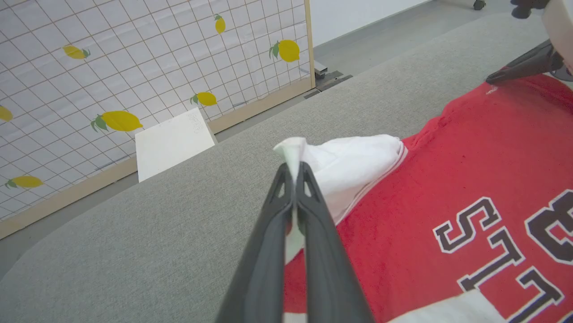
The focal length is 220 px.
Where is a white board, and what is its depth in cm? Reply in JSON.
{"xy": [172, 144], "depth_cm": 64.5}
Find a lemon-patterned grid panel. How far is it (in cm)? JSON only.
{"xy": [134, 67], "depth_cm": 58.7}
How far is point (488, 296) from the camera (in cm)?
15.0
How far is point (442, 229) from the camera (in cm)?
18.3
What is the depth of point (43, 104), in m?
0.531
